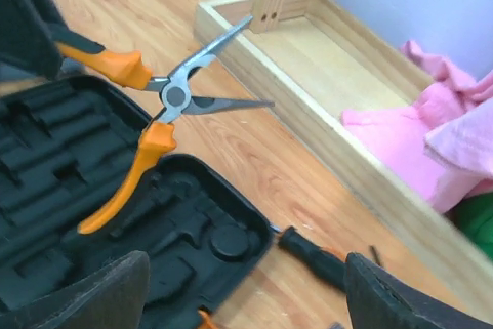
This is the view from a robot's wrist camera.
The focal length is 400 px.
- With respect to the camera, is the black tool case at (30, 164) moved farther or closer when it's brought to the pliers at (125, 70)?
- Closer
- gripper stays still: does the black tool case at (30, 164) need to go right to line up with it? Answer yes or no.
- Yes
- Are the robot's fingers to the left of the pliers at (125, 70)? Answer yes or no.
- No
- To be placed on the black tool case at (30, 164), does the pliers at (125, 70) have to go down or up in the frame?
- Down
